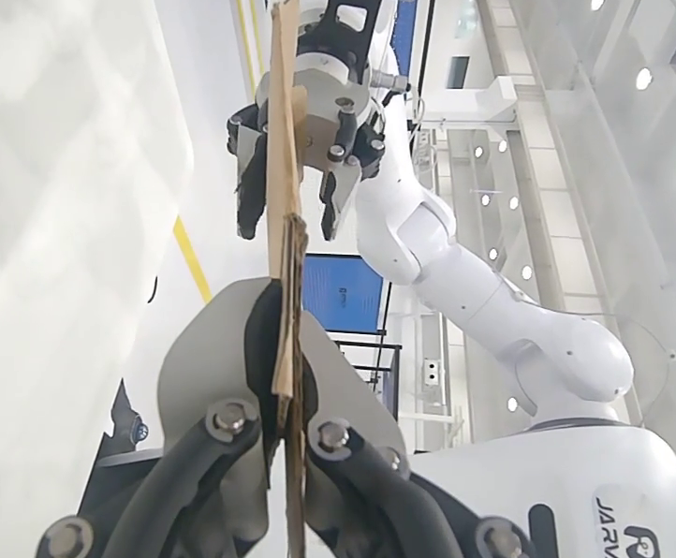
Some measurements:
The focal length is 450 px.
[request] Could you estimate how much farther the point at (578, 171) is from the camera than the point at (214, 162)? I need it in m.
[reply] 2.86 meters
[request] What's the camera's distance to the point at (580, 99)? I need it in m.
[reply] 5.32 meters
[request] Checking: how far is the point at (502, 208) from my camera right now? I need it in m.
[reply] 6.19 meters
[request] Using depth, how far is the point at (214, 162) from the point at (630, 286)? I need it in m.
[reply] 4.29 meters
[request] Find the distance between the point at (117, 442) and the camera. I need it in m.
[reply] 0.88 meters
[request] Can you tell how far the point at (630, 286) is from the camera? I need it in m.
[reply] 4.72 meters
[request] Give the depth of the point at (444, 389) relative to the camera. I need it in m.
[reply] 5.31 meters
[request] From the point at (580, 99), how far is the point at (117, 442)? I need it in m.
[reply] 5.92 meters
